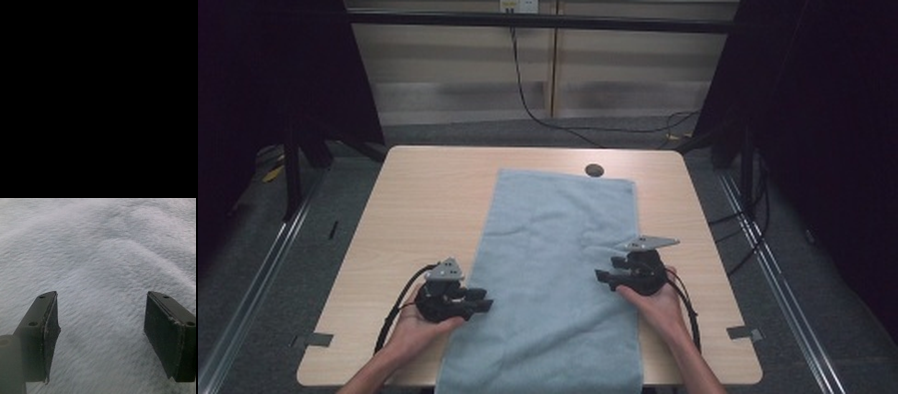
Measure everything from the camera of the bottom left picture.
Work out how far the point at (77,288) is from the camera's viewpoint. In centimeters, please. around 15.4cm
What's the camera depth reading for the cloth seen at (110,239)? In centimeters, please. around 17.8cm
The point at (191,354) and the point at (116,298): which one is nearer to the camera? the point at (191,354)
how far away is the point at (108,354) from the camera in this shot
In centimeters, please. around 12.8cm
Find the distance between the point at (114,388) and the camera. In centimeters, please. around 11.8cm
Taking depth into account, what's the distance between the point at (191,354) and the cloth seen at (110,239)? In centimeters, please. around 12.7cm
Between the point at (77,288) and the point at (108,354), what's the distance? In centimeters, please. around 5.4cm
Next, the distance between the point at (67,385) and the point at (114,388). In centimeters, please. around 2.8cm
